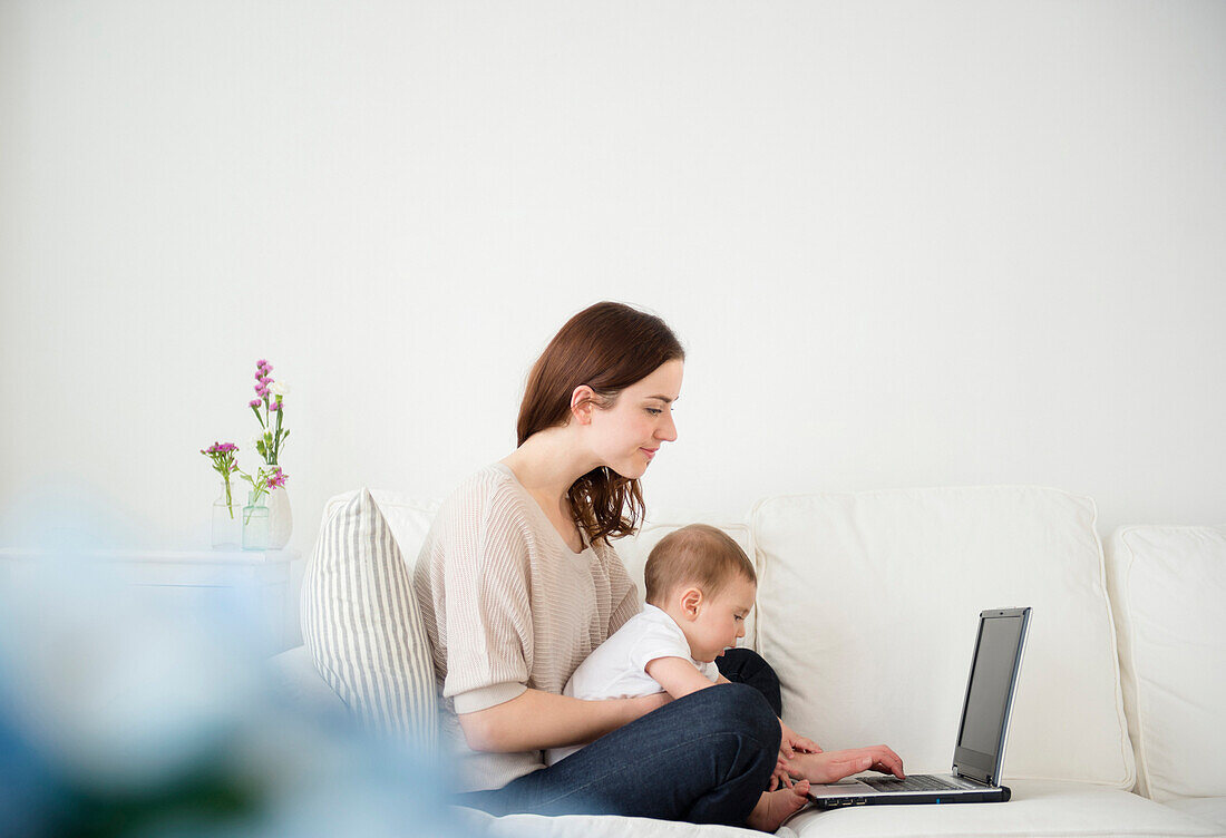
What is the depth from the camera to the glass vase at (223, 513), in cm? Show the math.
Edge pixels: (222, 484), (220, 551)
Real size parallel to the image plane ~ 14.9 cm
Apparent size = sqrt((222 - 220)**2 + (551 - 484)**2) = 67 px
Focal length ~ 890 px
Distance from the camera = focal length * real size / apparent size = 890 * 14.9 / 67 = 197.9 cm
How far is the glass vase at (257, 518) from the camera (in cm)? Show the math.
Edge pixels: (253, 492), (253, 551)
Real size parallel to the image plane ~ 12.7 cm
Apparent size = 551 - 492 = 59 px
Distance from the camera = focal length * real size / apparent size = 890 * 12.7 / 59 = 191.6 cm
